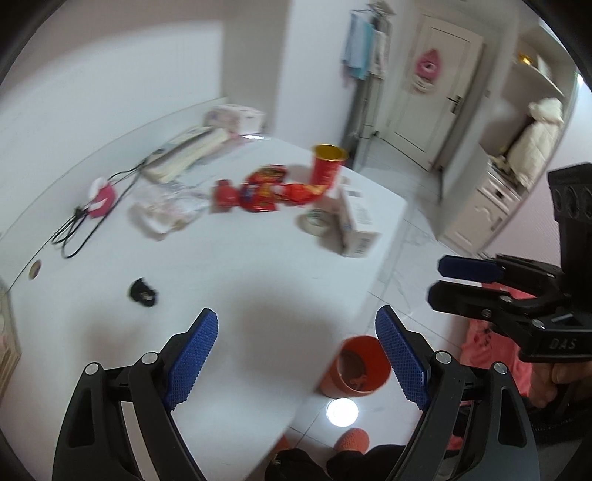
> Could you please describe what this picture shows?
A wide-angle view shows a black gripper over a white table with a clear plastic bag, red items, white boxes and a black cable, with a door and hanging clothes in the background.
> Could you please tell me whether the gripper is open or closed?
The gripper is open.
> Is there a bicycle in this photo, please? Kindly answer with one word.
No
> Say the depth of pixel (128, 265). I need it in cm. No need to be exact.
approximately 29 cm
> In this picture, how far from the camera is the orange bin at (357, 368) in cm? No need to be exact.
approximately 89 cm
